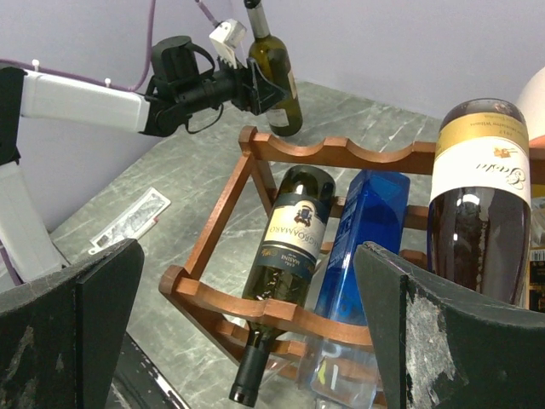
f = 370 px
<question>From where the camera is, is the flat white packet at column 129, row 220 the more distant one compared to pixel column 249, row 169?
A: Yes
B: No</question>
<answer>A</answer>
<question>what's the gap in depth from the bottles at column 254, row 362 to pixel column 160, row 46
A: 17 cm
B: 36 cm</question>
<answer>A</answer>
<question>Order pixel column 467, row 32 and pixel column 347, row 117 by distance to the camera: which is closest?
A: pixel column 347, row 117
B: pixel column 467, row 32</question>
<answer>B</answer>
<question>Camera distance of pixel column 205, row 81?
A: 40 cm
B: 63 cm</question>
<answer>B</answer>
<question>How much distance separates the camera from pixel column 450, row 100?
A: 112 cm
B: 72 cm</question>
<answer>B</answer>
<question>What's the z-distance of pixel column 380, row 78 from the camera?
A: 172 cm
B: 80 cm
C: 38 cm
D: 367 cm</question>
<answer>B</answer>
